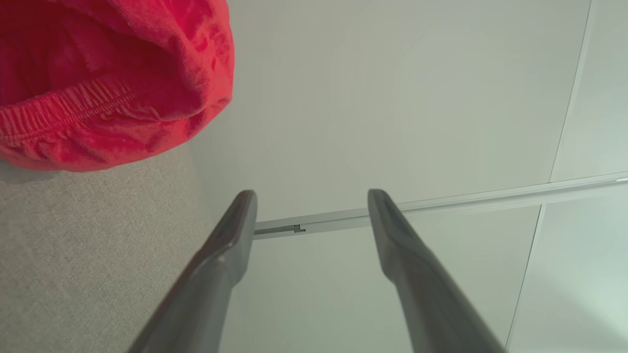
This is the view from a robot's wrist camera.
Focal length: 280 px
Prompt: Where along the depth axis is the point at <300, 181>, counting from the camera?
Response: Estimated at 76.2 centimetres.

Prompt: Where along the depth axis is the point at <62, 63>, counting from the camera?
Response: Estimated at 13.9 centimetres.

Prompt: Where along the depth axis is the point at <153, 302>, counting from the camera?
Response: Estimated at 26.8 centimetres.

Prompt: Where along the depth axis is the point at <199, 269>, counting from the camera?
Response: Estimated at 7.8 centimetres.

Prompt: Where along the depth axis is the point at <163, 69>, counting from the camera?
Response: Estimated at 14.9 centimetres.

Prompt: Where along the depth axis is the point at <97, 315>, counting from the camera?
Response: Estimated at 20.2 centimetres.

